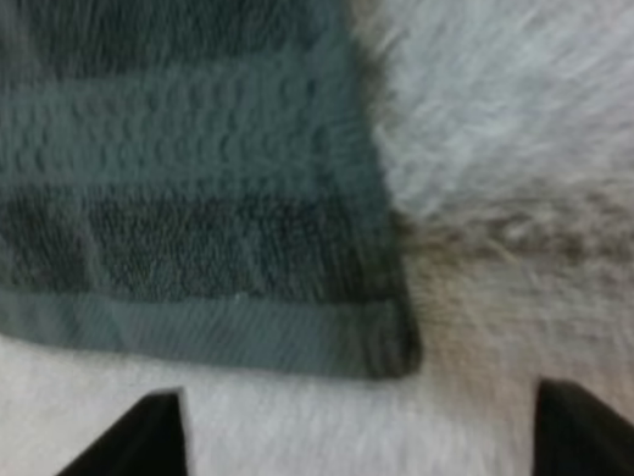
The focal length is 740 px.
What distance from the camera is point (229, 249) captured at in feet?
0.54

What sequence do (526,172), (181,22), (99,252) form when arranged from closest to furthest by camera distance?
(526,172), (181,22), (99,252)

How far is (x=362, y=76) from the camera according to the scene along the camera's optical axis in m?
0.14

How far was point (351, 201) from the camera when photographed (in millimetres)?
144

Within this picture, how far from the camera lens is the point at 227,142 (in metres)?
0.16

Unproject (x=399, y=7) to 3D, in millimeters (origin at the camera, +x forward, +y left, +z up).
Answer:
(131, -14, 40)

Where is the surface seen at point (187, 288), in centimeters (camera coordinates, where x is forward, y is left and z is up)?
(17.7, 3.1, -1.2)

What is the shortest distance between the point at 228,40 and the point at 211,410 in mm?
92

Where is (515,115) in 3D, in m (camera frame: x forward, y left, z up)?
(0.126, -0.033, 0.021)

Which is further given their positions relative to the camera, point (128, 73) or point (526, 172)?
point (128, 73)

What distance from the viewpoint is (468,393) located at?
0.15m

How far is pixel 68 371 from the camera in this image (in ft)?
0.72

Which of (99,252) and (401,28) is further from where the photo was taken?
(99,252)

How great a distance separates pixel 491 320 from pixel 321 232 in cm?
3.7

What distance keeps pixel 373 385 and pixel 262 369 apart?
1.15 inches

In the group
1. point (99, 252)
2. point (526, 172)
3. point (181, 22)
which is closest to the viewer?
point (526, 172)

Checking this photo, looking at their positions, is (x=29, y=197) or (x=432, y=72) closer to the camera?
(x=432, y=72)

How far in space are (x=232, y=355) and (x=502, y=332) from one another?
2.69 inches

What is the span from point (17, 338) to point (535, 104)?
0.571 ft

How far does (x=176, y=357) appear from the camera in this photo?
0.619ft

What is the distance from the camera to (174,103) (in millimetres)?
161

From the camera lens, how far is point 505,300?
0.14 meters

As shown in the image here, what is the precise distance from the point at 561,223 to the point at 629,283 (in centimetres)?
1.5
